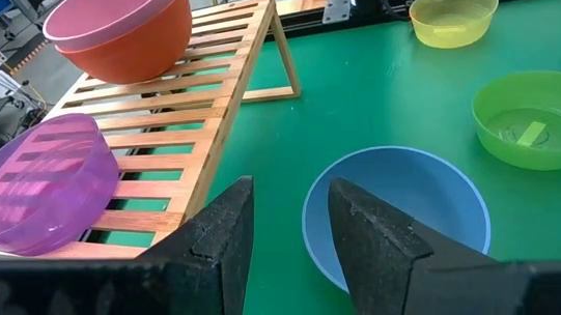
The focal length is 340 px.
Operator: Taking the orange bowl seen at [132, 59] as reference, does the green bowl seen at [531, 106] lie to the right or left of it in the picture?
Robot: right
Operator: Compared with the small purple bowl seen at [33, 197], which side is the orange bowl seen at [132, 59] on in the image, left or right?
Robot: right
Operator: Moving the orange bowl seen at [132, 59] toward the small purple bowl seen at [33, 197]: up or down, as seen in the picture?
Robot: down
